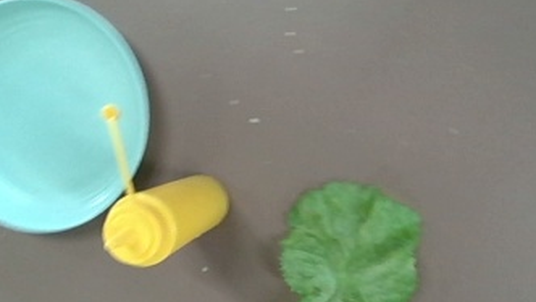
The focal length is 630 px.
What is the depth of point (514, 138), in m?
0.498
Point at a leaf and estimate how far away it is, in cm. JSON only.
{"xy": [352, 243], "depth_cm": 51.4}
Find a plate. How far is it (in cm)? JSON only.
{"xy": [26, 75], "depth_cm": 54.2}
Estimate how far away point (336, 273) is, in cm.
51.7
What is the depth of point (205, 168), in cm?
53.6
